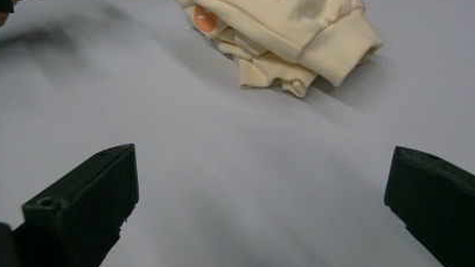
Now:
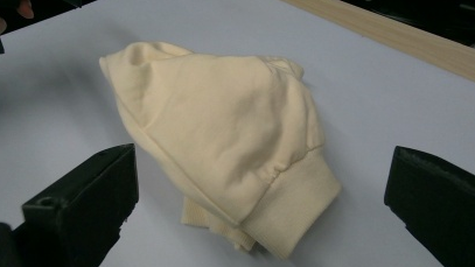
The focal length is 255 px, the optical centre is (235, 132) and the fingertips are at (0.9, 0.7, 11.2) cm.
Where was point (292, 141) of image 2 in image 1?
out of view
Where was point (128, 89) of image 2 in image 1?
out of view
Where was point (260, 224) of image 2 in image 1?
[318, 53]
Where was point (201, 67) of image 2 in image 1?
out of view
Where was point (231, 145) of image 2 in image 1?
out of view
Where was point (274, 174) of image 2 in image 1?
[326, 23]
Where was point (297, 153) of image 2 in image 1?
[343, 8]
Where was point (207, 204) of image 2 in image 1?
[272, 37]
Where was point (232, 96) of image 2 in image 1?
out of view
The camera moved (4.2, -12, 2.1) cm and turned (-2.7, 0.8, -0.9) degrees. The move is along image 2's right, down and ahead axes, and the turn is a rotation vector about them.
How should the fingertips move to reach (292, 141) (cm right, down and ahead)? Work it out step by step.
In image 1: out of view, so can't triangulate
Depth by eye ≈ 17.6 cm
Right of the camera = (x - centre x) · depth / focal length = (292 - 235) · 17.6 / 255 = 3.9 cm
Down from the camera = (y - centre y) · depth / focal length = (141 - 132) · 17.6 / 255 = 0.6 cm
Offset = (right, down, depth) - fingertips = (3.9, 0.6, 17.6) - (0.9, 0.7, 11.2) = (3.0, -0.1, 6.4) cm
Is that point where the fingertips would close? no
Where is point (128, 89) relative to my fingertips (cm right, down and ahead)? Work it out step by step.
In image 1: out of view, so can't triangulate
Depth by eye ≈ 18.3 cm
Right of the camera = (x - centre x) · depth / focal length = (128 - 235) · 18.3 / 255 = -7.7 cm
Down from the camera = (y - centre y) · depth / focal length = (89 - 132) · 18.3 / 255 = -3.1 cm
Offset = (right, down, depth) - fingertips = (-7.7, -3.1, 18.3) - (0.9, 0.7, 11.2) = (-8.6, -3.8, 7.1) cm
Is that point where the fingertips would close? no
